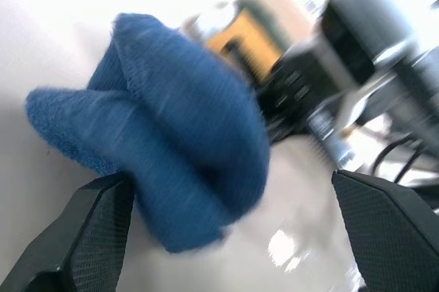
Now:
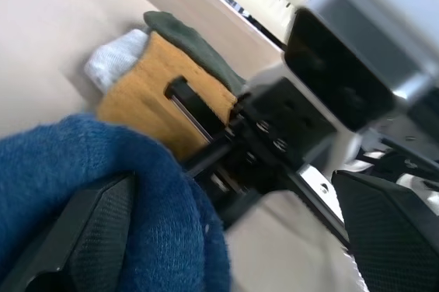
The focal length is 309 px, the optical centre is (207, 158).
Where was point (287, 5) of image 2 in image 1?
hidden
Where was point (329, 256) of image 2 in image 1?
hidden
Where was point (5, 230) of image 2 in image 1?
on the gripper
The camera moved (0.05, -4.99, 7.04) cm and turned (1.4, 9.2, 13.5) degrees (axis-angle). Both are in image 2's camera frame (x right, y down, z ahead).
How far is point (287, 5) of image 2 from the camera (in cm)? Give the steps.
Same point in image 1: hidden, so can't triangulate
Depth: about 30.8 cm
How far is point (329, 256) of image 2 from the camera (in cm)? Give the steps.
Same point in image 1: hidden, so can't triangulate
Depth: about 20.6 cm
